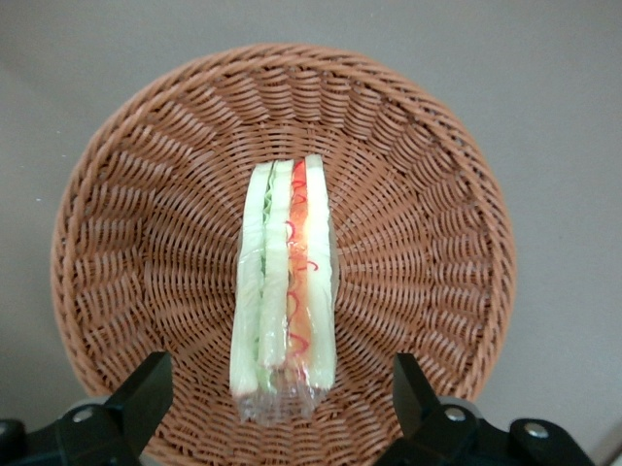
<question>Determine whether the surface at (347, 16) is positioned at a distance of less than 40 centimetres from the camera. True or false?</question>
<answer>True.</answer>
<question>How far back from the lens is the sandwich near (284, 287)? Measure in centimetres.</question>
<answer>Approx. 18.3 centimetres.</answer>
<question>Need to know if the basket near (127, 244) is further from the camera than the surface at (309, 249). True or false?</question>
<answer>True.</answer>
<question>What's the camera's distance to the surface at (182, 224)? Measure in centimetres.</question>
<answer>Approx. 27.6 centimetres.</answer>
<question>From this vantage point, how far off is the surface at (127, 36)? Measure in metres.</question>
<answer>Approx. 0.272 metres.</answer>
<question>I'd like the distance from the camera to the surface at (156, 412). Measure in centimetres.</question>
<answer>Approx. 13.3 centimetres.</answer>
